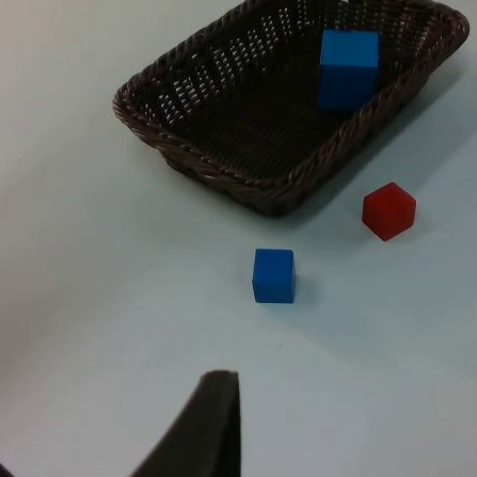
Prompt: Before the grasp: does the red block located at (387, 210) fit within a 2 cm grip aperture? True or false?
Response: False.

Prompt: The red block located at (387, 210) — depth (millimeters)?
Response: 497 mm.

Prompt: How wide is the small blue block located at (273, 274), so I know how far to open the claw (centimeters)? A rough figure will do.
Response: 3 cm.

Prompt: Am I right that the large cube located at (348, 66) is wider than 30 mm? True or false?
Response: True.

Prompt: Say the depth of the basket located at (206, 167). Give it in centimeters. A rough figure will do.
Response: 49 cm.

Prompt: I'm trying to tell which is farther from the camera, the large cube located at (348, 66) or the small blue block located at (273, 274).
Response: The large cube.

